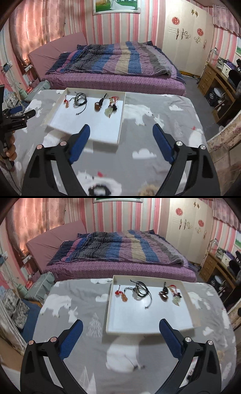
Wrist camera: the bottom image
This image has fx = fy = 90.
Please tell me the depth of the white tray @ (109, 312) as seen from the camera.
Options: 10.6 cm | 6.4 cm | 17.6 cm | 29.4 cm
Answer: 29.4 cm
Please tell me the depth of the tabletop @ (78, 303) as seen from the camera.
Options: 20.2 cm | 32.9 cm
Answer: 32.9 cm
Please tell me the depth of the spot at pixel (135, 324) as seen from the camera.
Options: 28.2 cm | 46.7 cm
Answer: 28.2 cm
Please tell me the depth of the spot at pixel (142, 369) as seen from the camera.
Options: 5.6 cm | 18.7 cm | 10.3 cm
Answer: 18.7 cm
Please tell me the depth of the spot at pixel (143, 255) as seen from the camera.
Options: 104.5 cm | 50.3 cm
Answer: 104.5 cm
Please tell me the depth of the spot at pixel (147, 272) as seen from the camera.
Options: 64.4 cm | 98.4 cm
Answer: 98.4 cm
